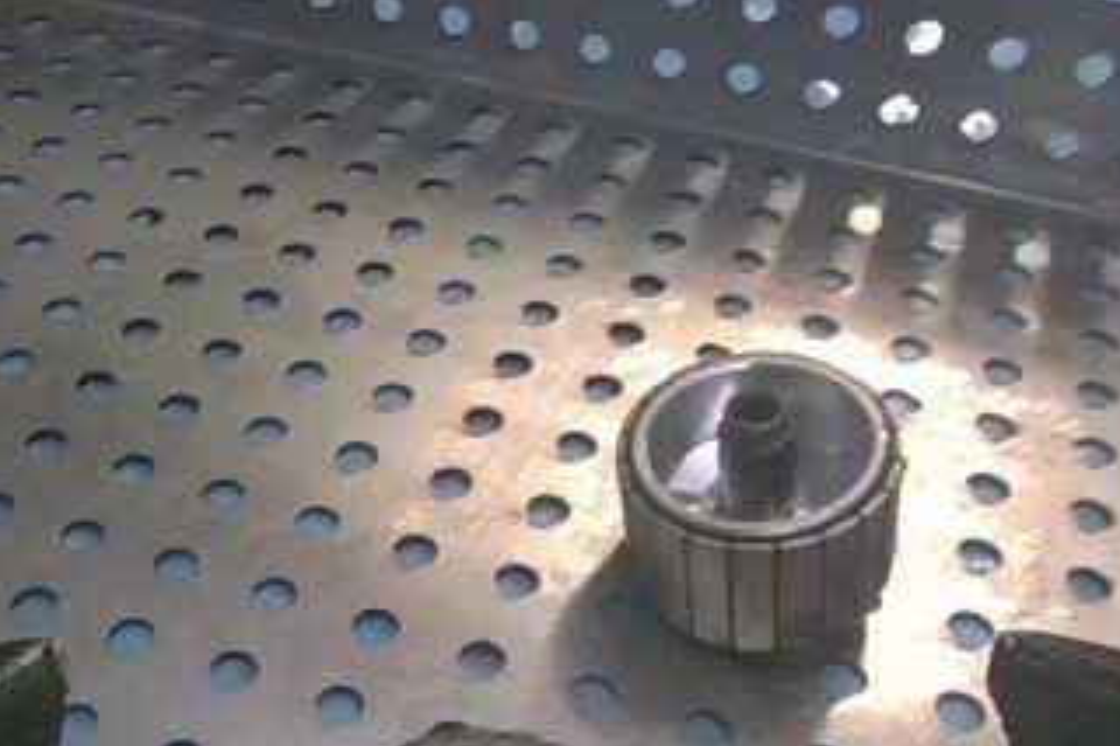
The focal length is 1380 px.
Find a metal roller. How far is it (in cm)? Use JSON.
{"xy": [764, 464], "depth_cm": 17.8}
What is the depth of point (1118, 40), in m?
0.25
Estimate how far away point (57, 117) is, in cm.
28.5
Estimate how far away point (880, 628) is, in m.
0.19
